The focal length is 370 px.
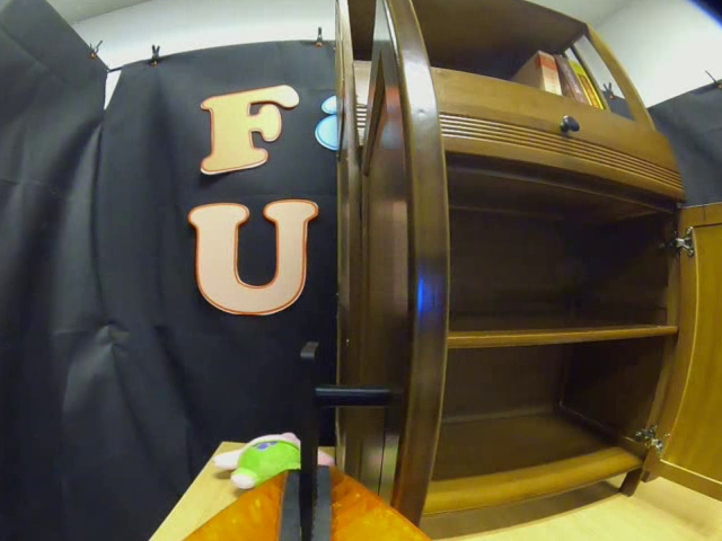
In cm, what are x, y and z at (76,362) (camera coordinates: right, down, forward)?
(-63.8, 22.2, 60.3)

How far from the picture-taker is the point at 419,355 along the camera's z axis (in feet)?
0.40

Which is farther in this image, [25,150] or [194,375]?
[194,375]

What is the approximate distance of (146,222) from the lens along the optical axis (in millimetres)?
828

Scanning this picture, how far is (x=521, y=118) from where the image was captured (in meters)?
0.41

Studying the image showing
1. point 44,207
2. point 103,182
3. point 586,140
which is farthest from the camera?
point 103,182

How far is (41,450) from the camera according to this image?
17.08 inches

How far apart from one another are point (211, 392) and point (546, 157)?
37.89 inches

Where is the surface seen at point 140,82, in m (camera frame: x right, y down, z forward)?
(-0.683, -0.740, 0.878)

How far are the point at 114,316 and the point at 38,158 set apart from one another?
0.49 m

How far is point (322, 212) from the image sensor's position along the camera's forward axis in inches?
35.44

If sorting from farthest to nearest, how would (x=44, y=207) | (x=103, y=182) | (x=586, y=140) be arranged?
(x=103, y=182) > (x=44, y=207) > (x=586, y=140)

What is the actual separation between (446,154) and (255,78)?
858mm

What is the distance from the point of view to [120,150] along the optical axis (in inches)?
31.48

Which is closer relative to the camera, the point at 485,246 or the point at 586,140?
the point at 586,140

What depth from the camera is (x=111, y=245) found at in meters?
0.75

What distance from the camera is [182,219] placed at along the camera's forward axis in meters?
0.86

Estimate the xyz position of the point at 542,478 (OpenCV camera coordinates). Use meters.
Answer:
(0.323, 0.376, 0.455)

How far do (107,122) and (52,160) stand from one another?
292mm

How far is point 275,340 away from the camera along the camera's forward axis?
2.905ft

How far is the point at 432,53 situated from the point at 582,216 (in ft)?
1.98

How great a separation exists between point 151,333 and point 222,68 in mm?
960

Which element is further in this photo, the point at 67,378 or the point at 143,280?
the point at 143,280
